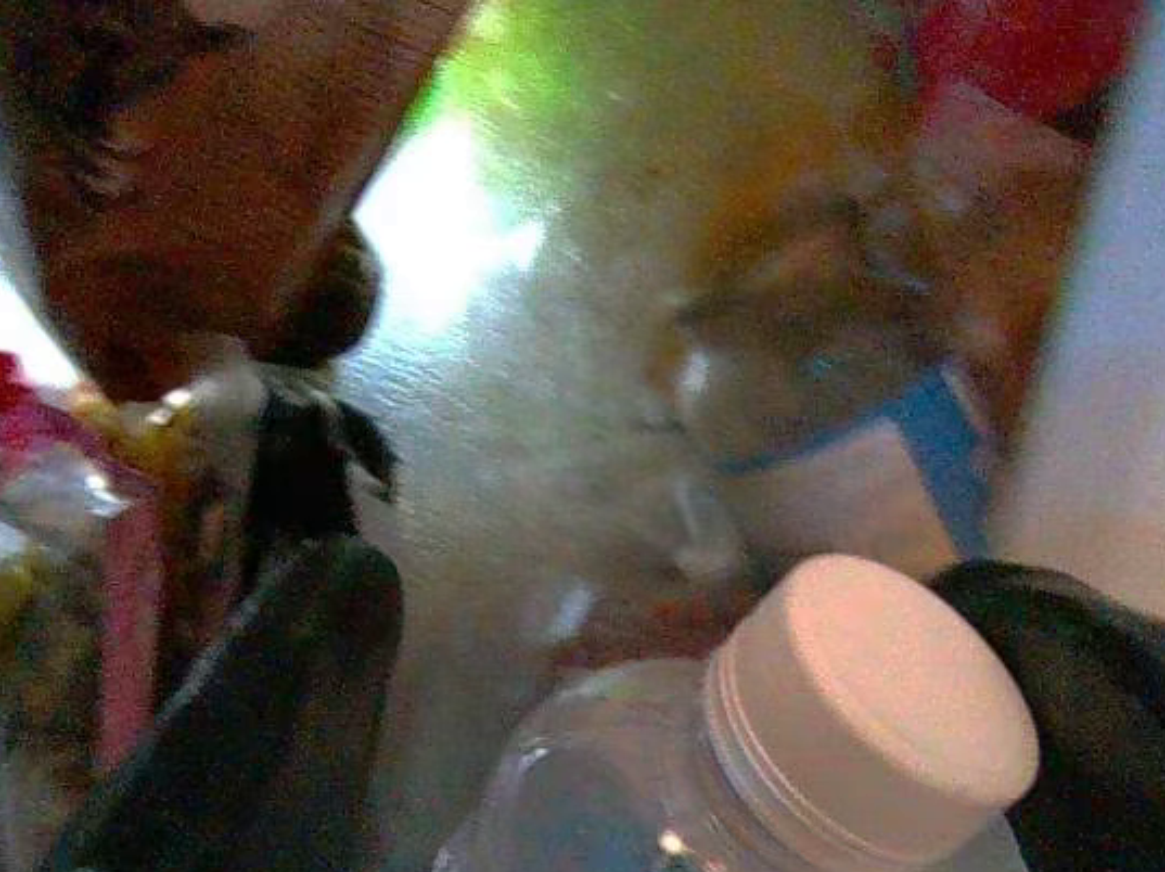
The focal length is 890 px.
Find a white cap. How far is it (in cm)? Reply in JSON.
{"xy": [866, 725], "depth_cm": 7.2}
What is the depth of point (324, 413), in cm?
29.0
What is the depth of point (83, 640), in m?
0.30
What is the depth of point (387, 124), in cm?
24.3
